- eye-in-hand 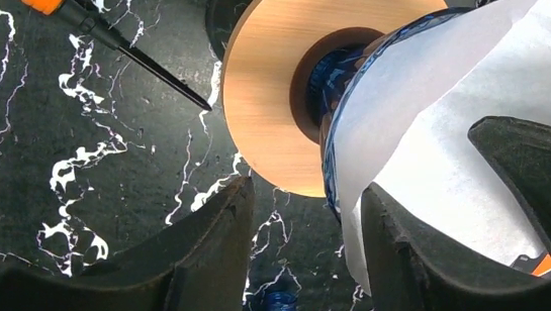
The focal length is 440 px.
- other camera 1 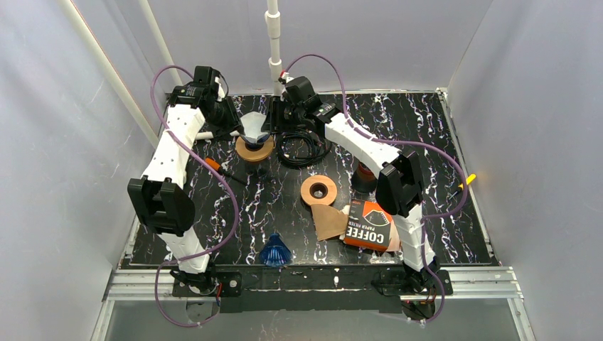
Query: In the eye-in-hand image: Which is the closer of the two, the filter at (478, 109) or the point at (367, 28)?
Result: The filter at (478, 109).
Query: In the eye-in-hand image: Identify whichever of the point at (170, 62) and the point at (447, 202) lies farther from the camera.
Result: The point at (170, 62).
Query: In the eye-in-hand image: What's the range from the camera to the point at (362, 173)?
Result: 0.140 meters.
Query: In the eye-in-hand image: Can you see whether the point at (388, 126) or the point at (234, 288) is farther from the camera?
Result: The point at (388, 126).
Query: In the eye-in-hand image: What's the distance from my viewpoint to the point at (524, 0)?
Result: 0.124 meters.
